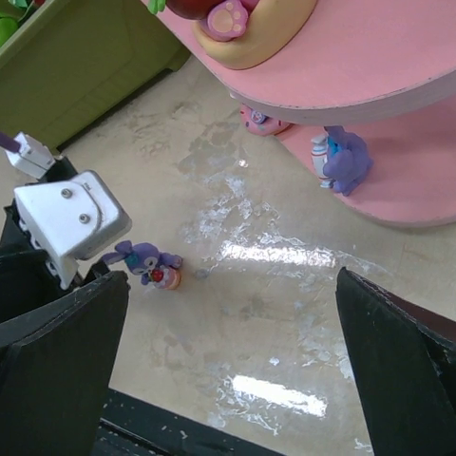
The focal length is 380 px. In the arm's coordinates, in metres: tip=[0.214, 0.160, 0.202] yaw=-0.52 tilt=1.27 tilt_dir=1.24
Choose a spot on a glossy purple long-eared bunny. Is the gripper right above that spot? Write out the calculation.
Glossy purple long-eared bunny: pixel (142, 258)
Spot straight below the gripper: (357, 322)
Error right in the image: about -0.188 m
Error up in the image: about 0.067 m
Image right, in the arm's axes = (cos(yaw), sin(yaw)) = (cos(-0.52), sin(-0.52)) = (0.868, -0.497)
Image up, in the arm's axes = (-sin(yaw), cos(yaw)) = (0.497, 0.868)
Move = error right * image right + error up * image up = -0.188 * (0.868, -0.497) + 0.067 * (0.497, 0.868) = (-0.130, 0.152) m
Goal = tip + move = (0.214, 0.160) + (-0.130, 0.152) = (0.084, 0.312) m
Length of the move = sqrt((-0.130)^2 + 0.152^2) = 0.200 m
Lined up (within 0.02 m)? 0.200 >= 0.02, so no
